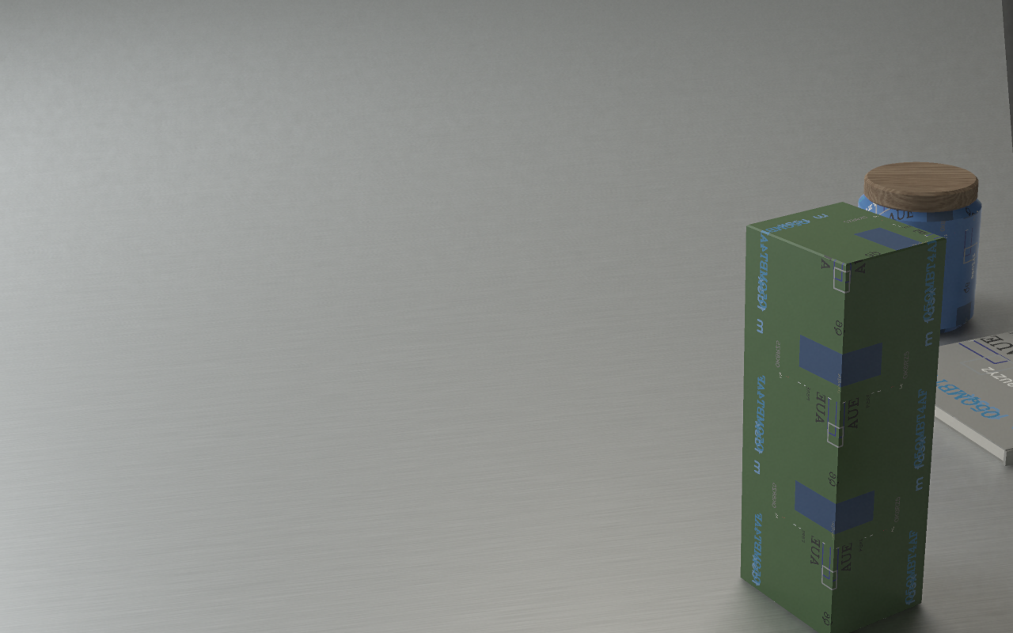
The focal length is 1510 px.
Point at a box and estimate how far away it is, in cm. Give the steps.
Position in the image: (839, 412)
Edges: (743, 415), (933, 419)
Span in the image = sqrt((933 - 743)^2 + (419 - 415)^2) = 190 px
Actual span: about 9.3 cm
Distance = focal length * actual span / span in the image = 1510 * 9.3 / 190 = 73.9 cm
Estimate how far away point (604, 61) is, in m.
1.997
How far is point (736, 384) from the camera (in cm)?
103.3
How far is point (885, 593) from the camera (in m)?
0.757
